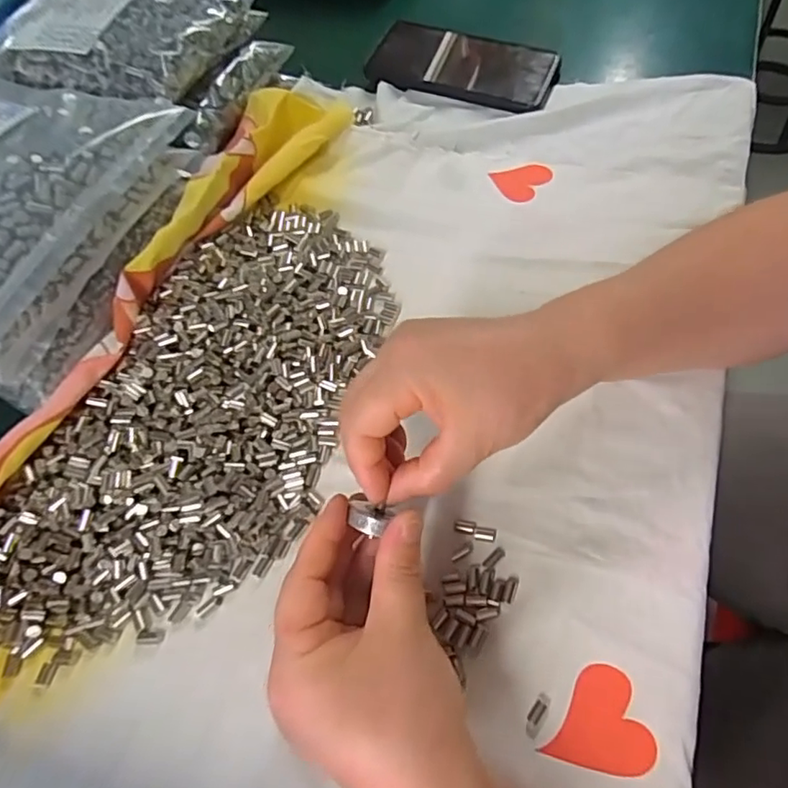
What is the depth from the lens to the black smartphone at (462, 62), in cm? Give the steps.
Edge pixels: (373, 51), (554, 84)
True span parallel to the image plane: about 16.1 cm
Span in pixels = sqrt((554 - 373)^2 + (84 - 51)^2) = 184 px
Focal length: about 580 px
Distance from the camera = focal length * true span / span in pixels = 580 * 16.1 / 184 = 50.8 cm
